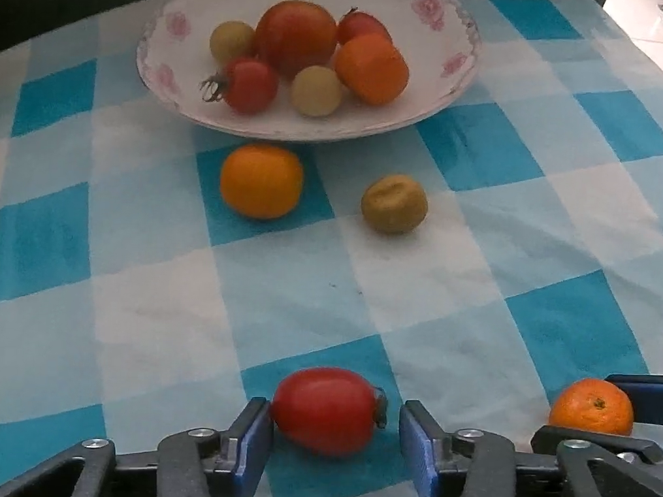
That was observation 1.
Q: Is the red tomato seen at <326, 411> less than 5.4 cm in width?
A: Yes
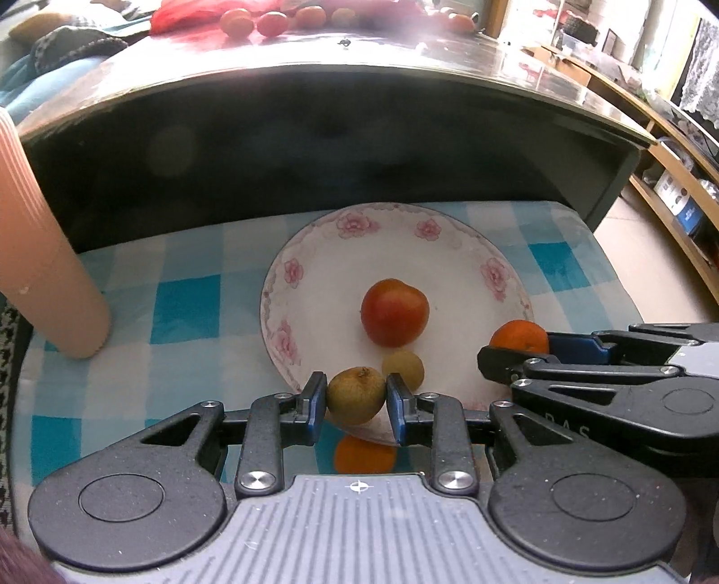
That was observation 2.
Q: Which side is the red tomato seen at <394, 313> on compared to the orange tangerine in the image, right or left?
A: Left
